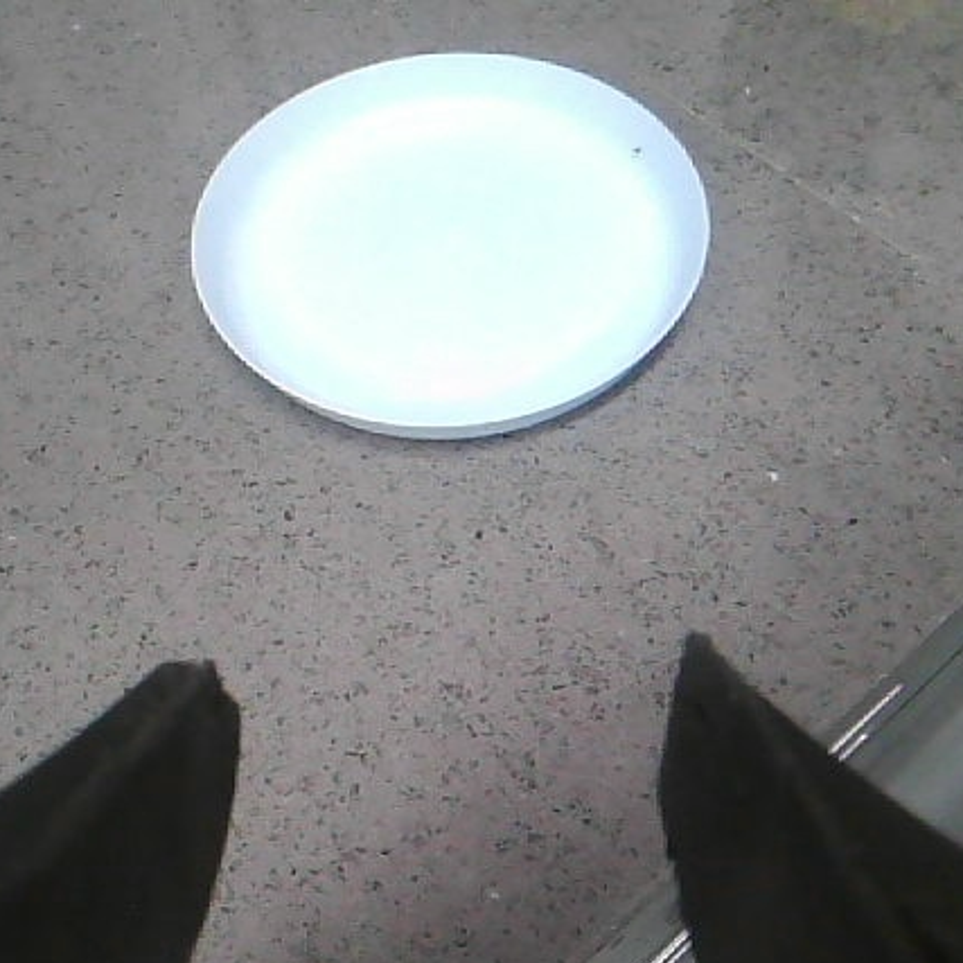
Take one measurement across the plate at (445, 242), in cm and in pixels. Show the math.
Real size ~ 18.1 cm
Edges: (192, 245), (707, 245)
Size in pixels = 707 - 192 = 515 px
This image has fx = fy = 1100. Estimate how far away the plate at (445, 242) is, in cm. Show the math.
Depth = focal length * real size / size in pixels = 1100 * 18.1 / 515 = 38.7 cm
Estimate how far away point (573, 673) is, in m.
0.320
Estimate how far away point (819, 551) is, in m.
0.337
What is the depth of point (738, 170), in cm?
42.7
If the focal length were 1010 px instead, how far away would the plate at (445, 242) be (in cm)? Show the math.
Depth = focal length * real size / size in pixels = 1010 * 18.1 / 515 = 35.5 cm
